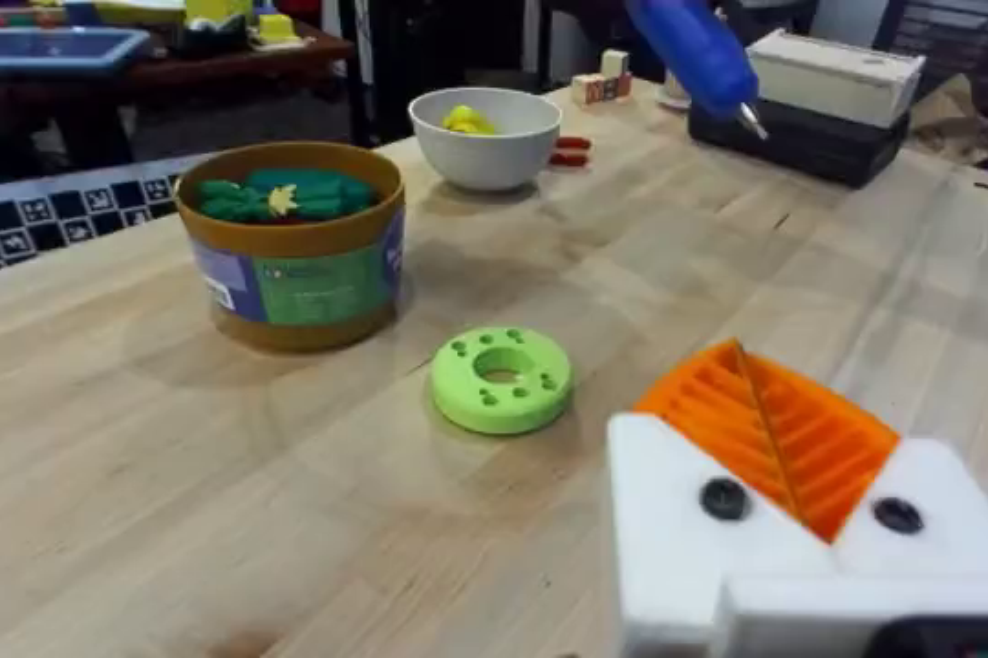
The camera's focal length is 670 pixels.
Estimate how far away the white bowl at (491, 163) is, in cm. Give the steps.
Physical size ≈ 12.9 cm
Edge pixels: (418, 138), (555, 138)
Size in the image = 555 - 418 = 137 px
Distance = focal length · physical size / size in the image = 670 · 12.9 / 137 = 63.1 cm
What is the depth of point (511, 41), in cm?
249.9
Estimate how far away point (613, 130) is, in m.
0.860
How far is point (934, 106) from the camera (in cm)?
117.1
